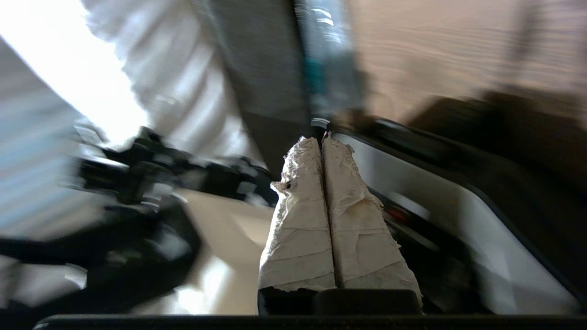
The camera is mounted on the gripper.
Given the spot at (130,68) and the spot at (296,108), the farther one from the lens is the spot at (296,108).
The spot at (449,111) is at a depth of 598 mm.
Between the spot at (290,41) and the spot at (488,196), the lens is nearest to the spot at (488,196).
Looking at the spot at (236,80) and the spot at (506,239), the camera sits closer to the spot at (506,239).
